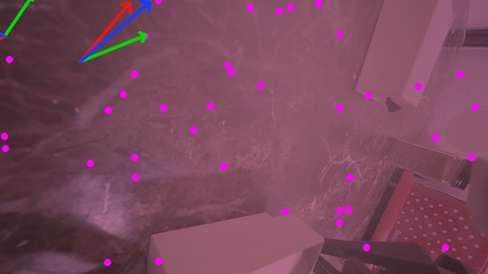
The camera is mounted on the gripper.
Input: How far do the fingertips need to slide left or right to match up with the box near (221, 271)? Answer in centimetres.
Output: Left by 0.9 cm
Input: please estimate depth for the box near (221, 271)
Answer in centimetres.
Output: 8.7 cm
